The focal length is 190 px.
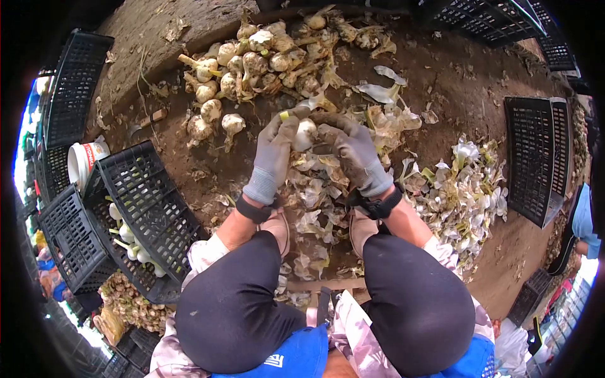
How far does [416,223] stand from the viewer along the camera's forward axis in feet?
0.949

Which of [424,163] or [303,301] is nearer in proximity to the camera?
[424,163]

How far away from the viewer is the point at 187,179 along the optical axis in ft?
1.638

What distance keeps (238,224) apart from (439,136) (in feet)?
1.741

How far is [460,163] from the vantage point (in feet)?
1.459

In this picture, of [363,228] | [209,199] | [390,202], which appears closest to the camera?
[390,202]

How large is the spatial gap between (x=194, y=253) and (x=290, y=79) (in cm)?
37.5

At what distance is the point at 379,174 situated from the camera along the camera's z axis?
272mm

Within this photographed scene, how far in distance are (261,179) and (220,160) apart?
0.880 feet

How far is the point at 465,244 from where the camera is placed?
0.448m

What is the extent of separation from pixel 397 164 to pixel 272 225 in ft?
1.199

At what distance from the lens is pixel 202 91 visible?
0.344 meters

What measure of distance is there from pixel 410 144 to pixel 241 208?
1.397 ft

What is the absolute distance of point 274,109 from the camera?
0.410 m

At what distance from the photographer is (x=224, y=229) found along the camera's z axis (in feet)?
0.942

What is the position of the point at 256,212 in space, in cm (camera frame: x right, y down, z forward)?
(-8.6, 3.4, 29.5)

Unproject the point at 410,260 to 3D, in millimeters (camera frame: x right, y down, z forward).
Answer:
(112, 79, 189)

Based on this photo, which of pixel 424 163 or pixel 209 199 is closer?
pixel 424 163

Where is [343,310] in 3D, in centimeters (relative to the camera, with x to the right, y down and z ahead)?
(3.6, 13.5, 18.7)

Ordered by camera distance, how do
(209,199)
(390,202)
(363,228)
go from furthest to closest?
(209,199)
(363,228)
(390,202)

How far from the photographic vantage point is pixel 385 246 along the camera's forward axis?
29.2cm

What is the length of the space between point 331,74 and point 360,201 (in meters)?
0.268
